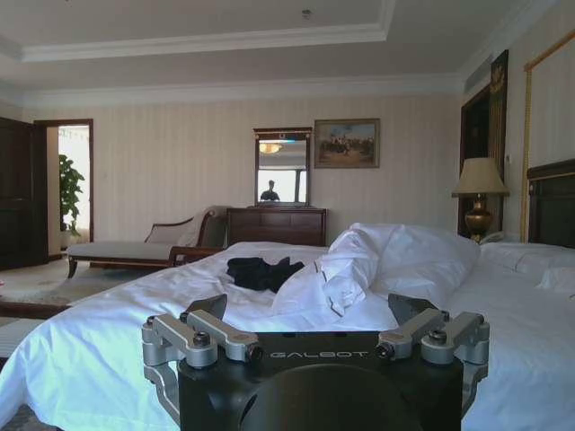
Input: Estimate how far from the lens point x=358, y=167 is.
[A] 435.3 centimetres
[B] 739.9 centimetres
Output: [A] 435.3 centimetres
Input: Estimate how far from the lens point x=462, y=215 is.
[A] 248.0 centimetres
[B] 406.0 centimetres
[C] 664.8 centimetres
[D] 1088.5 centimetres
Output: [B] 406.0 centimetres
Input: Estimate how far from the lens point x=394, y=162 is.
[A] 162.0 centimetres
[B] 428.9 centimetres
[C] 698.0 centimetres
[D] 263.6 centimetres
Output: [B] 428.9 centimetres
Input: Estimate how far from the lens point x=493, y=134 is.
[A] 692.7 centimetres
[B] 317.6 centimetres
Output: [B] 317.6 centimetres
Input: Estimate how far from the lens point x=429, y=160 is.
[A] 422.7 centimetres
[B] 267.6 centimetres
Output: [A] 422.7 centimetres
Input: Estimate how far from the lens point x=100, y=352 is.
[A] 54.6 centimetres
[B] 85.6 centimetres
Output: [B] 85.6 centimetres
